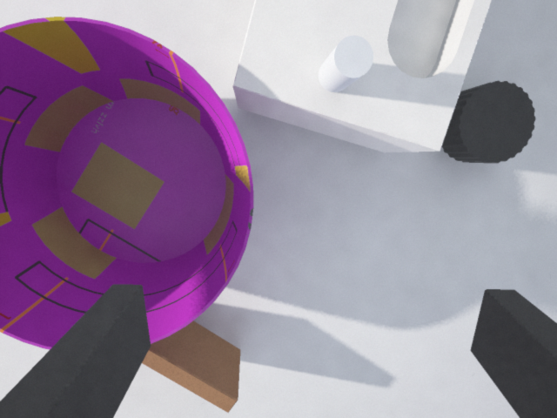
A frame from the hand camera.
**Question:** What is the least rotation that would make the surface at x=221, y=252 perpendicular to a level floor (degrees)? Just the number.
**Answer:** 12

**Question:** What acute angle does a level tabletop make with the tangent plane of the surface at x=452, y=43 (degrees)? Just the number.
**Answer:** 90

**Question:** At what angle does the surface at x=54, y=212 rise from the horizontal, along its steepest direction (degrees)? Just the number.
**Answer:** 75

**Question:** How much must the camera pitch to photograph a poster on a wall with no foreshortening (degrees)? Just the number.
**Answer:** 80

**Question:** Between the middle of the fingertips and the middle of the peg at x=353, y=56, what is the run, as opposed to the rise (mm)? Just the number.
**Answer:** 91

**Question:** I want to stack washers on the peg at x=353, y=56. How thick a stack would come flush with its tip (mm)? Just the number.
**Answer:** 30

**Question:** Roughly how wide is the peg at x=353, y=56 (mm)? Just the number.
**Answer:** 15

